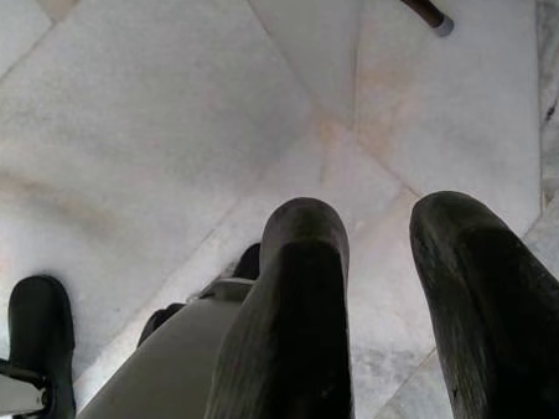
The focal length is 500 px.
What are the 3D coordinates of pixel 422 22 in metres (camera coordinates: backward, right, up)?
(-0.654, 0.193, 0.252)

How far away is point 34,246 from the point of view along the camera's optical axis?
64.7 centimetres

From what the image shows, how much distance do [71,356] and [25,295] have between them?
0.092 meters

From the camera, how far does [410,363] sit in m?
0.641

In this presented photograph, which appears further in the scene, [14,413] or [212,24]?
[212,24]

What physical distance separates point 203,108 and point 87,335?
0.320m

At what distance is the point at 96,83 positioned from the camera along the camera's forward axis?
2.141 ft

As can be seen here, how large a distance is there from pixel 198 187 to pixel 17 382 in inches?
11.29

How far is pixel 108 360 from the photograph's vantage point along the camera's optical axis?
642 millimetres

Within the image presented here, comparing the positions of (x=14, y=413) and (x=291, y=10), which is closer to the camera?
(x=14, y=413)

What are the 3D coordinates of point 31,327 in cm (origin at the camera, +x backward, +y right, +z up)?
(-60.4, -28.6, -13.7)

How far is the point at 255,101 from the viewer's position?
2.132ft

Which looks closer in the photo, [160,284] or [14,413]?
[14,413]

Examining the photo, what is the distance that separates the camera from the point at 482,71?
65.3cm

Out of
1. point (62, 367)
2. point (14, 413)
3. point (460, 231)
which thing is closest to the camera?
point (460, 231)

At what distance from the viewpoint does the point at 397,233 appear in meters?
0.643

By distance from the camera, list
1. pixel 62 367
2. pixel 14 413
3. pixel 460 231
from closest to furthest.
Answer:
pixel 460 231, pixel 14 413, pixel 62 367

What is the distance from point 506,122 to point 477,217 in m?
0.645

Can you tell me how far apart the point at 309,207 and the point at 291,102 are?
1.875 ft

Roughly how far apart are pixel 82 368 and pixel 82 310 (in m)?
0.072

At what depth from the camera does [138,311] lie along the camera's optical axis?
0.643 meters

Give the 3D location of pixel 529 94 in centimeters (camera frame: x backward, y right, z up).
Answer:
(-65.4, 34.4, 15.8)

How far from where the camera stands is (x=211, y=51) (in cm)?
65.1
